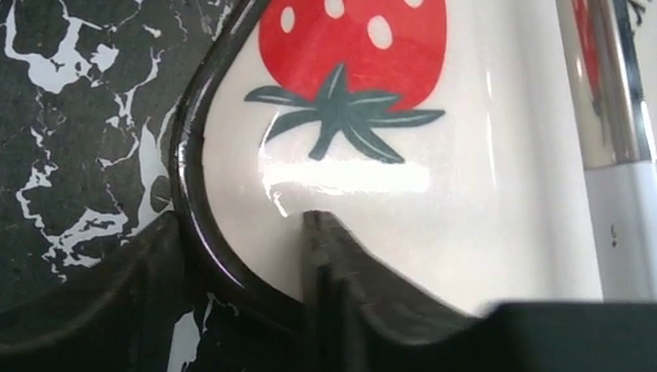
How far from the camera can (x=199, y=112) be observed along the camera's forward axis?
143 mm

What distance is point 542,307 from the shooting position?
3.7 cm

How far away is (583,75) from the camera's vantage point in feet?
0.515

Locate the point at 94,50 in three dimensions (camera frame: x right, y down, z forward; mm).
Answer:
(-65, -38, 148)

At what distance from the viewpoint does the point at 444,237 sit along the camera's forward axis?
0.539 feet

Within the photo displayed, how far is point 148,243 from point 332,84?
0.073 metres

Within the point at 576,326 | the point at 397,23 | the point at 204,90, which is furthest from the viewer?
the point at 397,23

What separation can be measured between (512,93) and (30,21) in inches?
5.57

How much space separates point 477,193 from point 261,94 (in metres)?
0.070

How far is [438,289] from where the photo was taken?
6.41 inches

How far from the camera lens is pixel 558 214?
17.3cm

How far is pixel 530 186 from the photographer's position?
172 mm

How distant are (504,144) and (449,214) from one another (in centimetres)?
2.8

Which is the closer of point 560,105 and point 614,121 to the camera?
point 614,121

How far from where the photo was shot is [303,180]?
15.6 cm

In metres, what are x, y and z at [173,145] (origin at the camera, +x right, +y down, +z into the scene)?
(-0.042, -0.011, 0.147)

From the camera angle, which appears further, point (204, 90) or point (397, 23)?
point (397, 23)

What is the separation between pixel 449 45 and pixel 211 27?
71 mm

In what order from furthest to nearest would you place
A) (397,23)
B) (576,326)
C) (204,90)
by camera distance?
(397,23) > (204,90) > (576,326)

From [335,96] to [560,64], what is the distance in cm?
7.2

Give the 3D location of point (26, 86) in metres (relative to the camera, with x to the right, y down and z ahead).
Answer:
(-0.082, -0.027, 0.143)

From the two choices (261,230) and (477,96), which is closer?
(261,230)

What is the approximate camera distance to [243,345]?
15.3 centimetres
